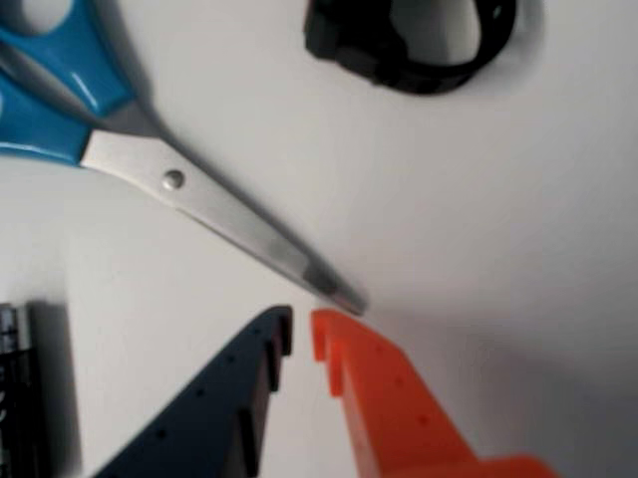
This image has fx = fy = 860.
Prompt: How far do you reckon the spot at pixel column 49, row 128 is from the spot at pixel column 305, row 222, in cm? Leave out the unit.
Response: 5.8

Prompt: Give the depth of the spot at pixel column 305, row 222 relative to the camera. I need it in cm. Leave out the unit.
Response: 19.4

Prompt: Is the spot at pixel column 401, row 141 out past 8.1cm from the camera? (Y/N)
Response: Y

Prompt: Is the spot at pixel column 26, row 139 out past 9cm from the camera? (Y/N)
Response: Y

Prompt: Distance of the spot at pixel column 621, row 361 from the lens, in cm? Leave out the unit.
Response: 20.2

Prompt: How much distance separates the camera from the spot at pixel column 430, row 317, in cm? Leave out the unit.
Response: 19.9

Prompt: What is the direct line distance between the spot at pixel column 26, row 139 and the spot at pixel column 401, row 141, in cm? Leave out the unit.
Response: 8.0

